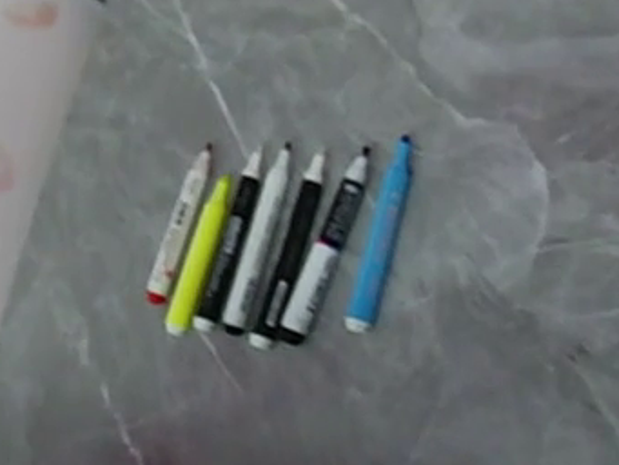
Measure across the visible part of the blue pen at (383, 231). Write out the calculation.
Real span ≈ 12.0 cm
Endpoints: (357, 330), (409, 139)
Span in the image = √((409 − 357)² + (330 − 139)²) = 198 px
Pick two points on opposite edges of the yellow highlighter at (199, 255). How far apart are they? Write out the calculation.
Real span ≈ 12.2 cm
Endpoints: (173, 335), (226, 176)
Span in the image = √((226 − 173)² + (335 − 176)²) = 168 px
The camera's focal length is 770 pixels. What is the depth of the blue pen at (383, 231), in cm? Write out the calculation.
Distance from the camera = focal length × real span ÷ span in the image = 770 × 12.0 ÷ 198 = 46.7 cm
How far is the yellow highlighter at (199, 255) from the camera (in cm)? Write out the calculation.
Distance from the camera = focal length × real span ÷ span in the image = 770 × 12.2 ÷ 168 = 55.9 cm
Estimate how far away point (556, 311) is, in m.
0.358
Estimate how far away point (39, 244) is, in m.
0.763
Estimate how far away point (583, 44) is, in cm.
40.0
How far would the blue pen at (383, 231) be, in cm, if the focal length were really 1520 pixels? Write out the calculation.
Distance from the camera = focal length × real span ÷ span in the image = 1520 × 12.0 ÷ 198 = 92.1 cm
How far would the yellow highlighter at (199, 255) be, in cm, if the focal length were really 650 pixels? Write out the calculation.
Distance from the camera = focal length × real span ÷ span in the image = 650 × 12.2 ÷ 168 = 47.2 cm
